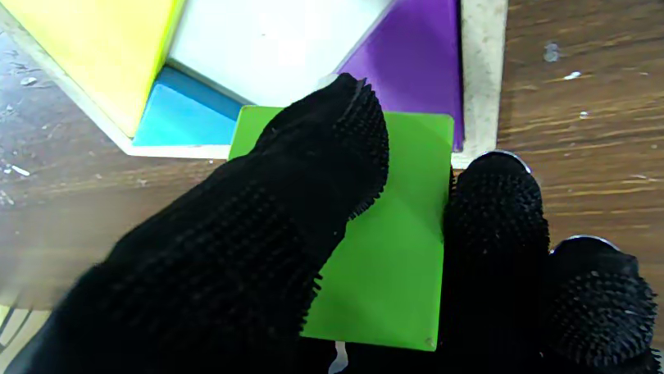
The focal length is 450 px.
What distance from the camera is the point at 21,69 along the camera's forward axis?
0.634ft

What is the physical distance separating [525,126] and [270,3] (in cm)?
9.0

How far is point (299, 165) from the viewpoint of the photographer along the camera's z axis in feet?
0.26

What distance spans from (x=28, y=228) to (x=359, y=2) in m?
0.38

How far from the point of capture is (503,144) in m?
0.16

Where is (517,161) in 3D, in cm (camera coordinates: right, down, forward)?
(4.5, -0.6, 10.5)

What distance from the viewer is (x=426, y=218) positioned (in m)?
0.11

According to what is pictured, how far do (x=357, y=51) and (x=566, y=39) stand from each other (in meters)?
0.06

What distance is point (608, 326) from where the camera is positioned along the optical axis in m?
0.08

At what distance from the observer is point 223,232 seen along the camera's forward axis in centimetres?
6.5

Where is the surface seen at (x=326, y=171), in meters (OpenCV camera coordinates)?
(-0.001, -0.003, 0.082)

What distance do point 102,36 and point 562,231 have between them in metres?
0.19

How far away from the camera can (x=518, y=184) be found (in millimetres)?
102

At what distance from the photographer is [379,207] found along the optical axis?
110 mm

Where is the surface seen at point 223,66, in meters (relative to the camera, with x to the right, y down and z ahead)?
(-0.035, -0.039, 0.152)

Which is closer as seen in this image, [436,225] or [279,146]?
[279,146]

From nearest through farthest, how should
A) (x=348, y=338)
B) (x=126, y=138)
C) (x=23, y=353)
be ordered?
(x=348, y=338) < (x=126, y=138) < (x=23, y=353)

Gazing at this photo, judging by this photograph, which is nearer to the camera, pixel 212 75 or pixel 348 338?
pixel 348 338

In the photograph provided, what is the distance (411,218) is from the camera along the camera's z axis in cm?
10.9

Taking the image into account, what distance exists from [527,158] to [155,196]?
0.21 metres

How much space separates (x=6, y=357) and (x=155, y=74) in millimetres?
717

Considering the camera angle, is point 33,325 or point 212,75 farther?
point 33,325

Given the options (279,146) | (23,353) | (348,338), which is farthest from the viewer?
(23,353)
